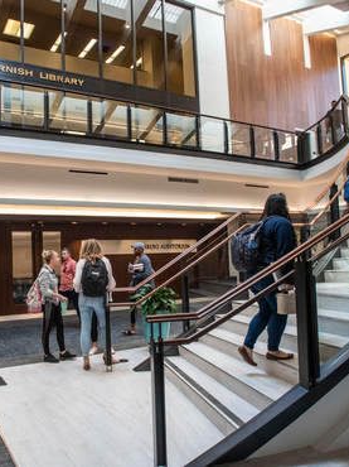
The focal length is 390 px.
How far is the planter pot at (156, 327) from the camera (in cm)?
392.0
